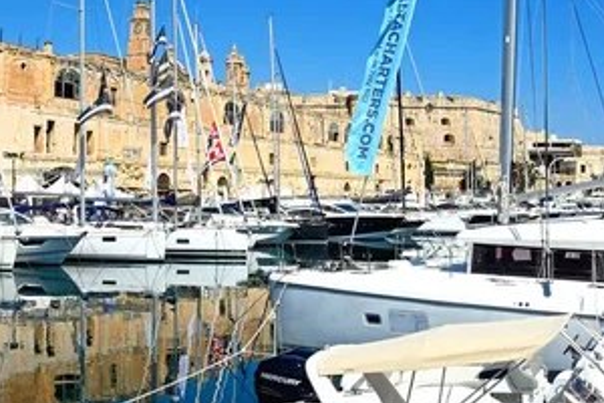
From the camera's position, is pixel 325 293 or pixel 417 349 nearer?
pixel 417 349

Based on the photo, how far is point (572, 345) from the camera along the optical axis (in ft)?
25.6

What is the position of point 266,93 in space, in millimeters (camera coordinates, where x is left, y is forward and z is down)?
(2412, 70058, -7449)

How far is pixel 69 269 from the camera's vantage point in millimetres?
32035

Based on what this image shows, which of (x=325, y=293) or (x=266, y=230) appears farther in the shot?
(x=266, y=230)

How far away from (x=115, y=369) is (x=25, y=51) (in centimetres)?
4071

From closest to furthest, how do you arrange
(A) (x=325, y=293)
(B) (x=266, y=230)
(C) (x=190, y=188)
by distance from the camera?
(A) (x=325, y=293), (B) (x=266, y=230), (C) (x=190, y=188)

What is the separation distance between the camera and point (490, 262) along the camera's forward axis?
12350mm

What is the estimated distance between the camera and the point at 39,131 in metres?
51.6

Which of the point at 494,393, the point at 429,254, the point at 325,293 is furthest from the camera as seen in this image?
the point at 429,254

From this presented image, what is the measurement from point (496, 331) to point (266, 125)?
60804 millimetres

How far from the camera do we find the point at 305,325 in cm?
1296

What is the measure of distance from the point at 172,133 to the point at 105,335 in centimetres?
1856

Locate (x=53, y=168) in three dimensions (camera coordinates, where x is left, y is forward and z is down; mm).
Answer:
(12029, 49721, -1611)

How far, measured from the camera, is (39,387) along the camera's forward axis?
1373 centimetres

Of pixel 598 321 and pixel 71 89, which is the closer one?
pixel 598 321

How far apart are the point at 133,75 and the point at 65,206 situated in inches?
711

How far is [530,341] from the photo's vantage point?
672 cm

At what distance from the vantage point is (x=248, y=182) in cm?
5961

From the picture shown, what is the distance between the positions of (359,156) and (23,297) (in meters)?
13.4

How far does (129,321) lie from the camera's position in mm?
20254

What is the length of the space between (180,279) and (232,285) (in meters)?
2.62

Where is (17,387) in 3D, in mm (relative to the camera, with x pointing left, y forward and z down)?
(3798, 13727, 2489)
